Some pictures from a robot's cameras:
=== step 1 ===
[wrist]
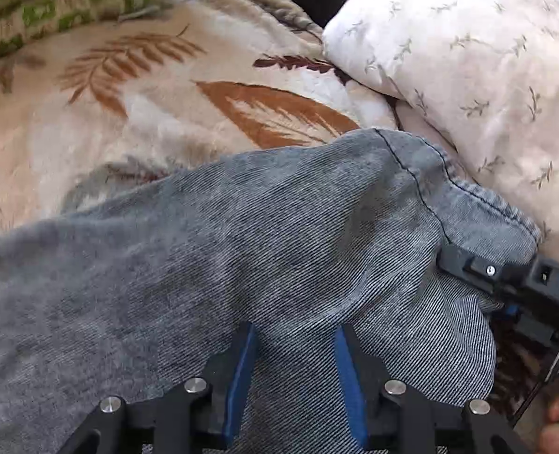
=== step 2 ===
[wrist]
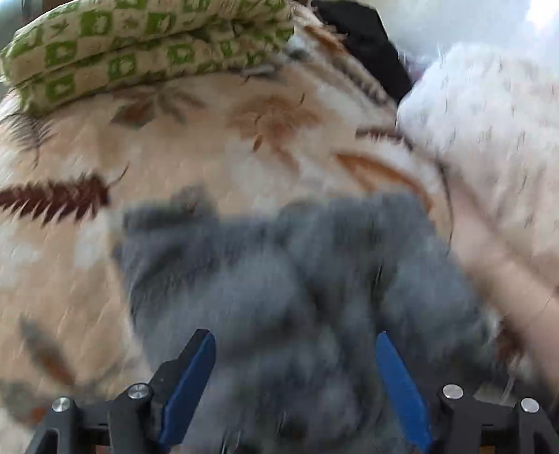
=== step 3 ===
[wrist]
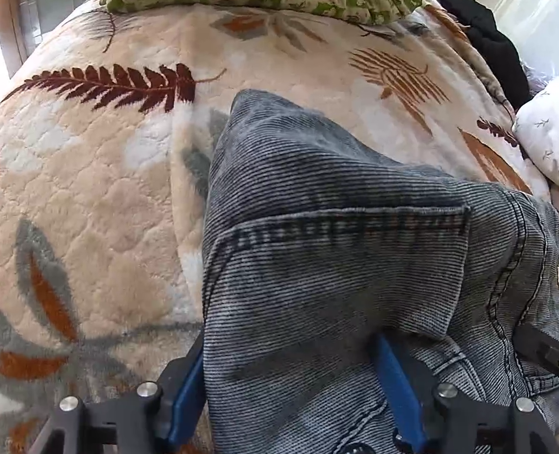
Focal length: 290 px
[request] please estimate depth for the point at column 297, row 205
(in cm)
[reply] 8.3
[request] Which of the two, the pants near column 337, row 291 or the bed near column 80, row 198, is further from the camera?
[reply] bed
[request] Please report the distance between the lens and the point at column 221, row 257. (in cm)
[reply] 8.5
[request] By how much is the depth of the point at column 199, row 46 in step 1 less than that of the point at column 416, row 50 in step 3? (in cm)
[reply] 10.4
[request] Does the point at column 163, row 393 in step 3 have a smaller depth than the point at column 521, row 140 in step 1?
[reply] yep
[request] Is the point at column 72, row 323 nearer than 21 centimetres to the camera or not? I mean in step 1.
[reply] yep
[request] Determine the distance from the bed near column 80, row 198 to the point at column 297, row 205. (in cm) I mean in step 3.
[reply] 12.4
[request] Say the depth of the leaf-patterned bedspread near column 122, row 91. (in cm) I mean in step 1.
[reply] 18.2
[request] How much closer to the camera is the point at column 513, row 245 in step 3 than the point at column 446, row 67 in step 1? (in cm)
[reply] 7.8
